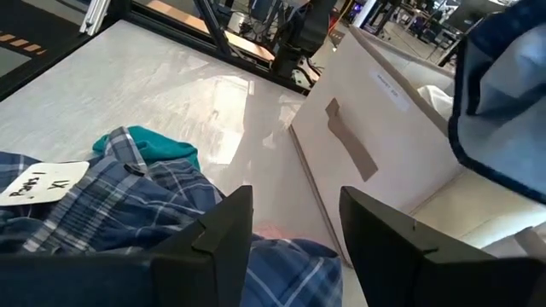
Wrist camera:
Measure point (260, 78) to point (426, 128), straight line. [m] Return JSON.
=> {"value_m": 0.448}
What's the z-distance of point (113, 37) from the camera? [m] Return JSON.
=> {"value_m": 0.521}
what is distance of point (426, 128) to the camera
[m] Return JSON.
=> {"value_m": 0.281}
